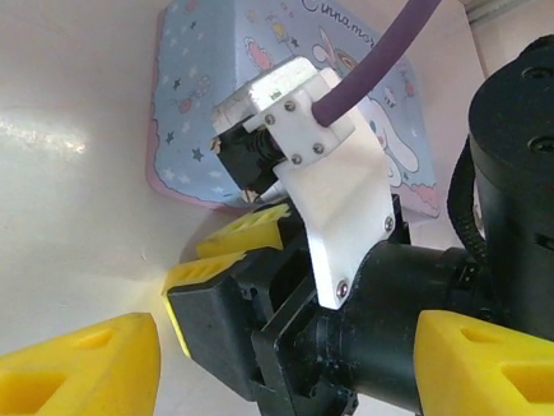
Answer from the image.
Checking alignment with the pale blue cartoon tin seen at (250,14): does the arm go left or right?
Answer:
left
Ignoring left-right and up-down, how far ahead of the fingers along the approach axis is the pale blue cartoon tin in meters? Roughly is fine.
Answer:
0.18
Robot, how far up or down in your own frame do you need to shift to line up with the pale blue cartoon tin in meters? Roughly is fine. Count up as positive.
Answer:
0.03
